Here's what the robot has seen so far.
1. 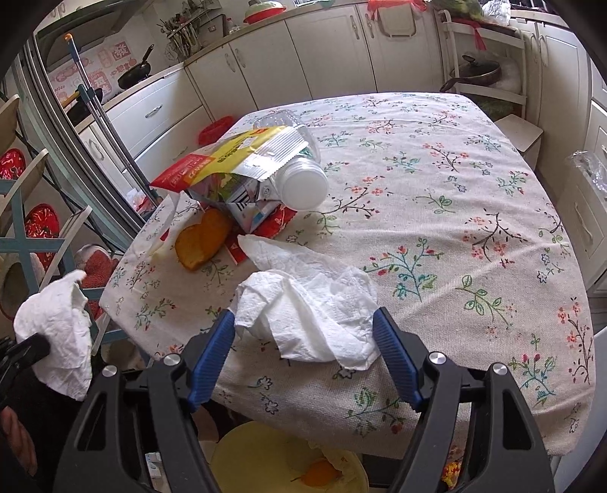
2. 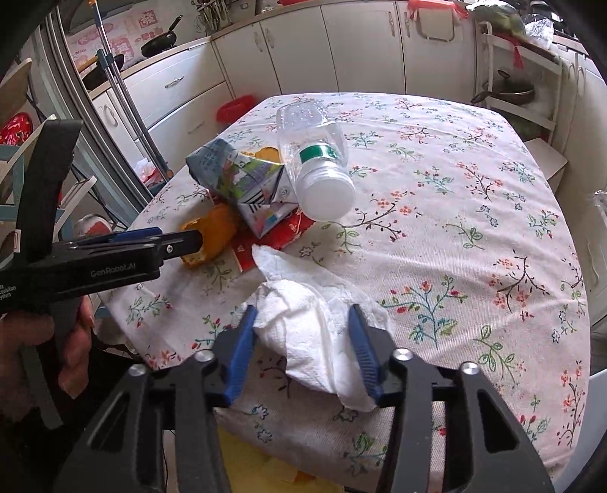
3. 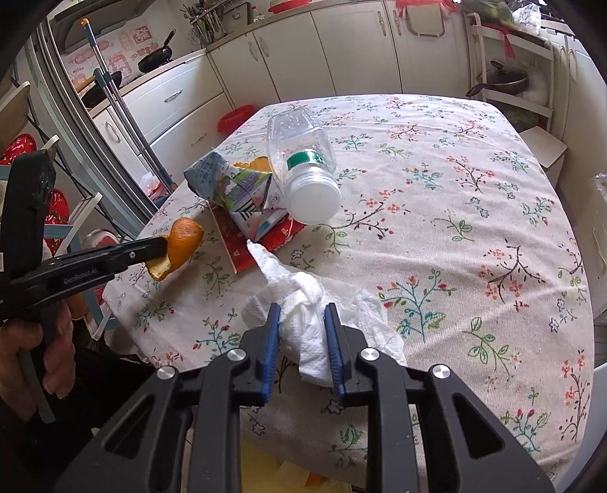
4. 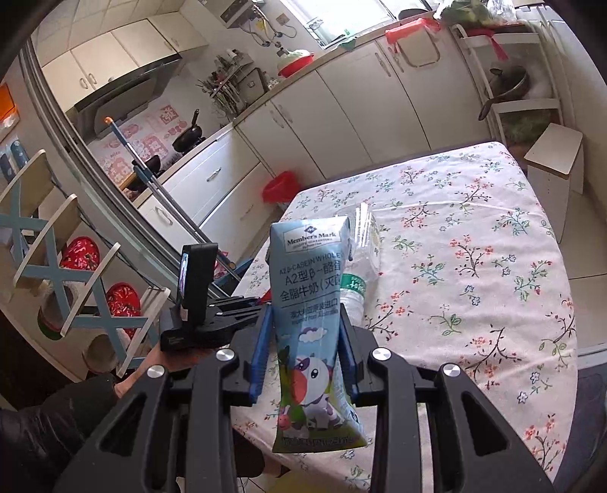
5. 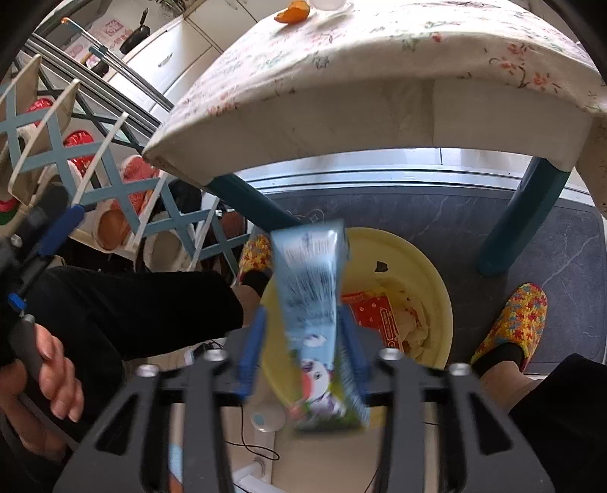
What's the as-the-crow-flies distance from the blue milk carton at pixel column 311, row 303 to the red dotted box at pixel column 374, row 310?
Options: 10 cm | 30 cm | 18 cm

30 cm

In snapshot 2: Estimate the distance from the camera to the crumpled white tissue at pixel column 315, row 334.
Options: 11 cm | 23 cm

11 cm

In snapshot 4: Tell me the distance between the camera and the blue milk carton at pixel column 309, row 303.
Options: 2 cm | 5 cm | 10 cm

10 cm

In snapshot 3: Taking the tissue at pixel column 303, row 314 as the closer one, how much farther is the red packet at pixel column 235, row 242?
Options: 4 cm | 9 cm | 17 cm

9 cm

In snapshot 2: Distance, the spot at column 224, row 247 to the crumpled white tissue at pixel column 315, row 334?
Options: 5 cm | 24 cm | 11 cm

11 cm

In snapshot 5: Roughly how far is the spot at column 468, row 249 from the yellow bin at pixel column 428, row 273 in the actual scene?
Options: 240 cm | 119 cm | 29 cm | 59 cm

29 cm

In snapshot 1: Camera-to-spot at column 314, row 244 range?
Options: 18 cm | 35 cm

18 cm

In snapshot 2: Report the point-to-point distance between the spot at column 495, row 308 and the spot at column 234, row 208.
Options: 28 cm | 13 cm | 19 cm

19 cm

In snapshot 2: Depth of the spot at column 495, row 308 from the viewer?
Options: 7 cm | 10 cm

10 cm

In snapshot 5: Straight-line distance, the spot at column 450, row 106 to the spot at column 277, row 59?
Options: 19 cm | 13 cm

13 cm

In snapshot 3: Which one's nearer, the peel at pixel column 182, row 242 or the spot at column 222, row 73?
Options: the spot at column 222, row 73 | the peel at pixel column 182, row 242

the peel at pixel column 182, row 242

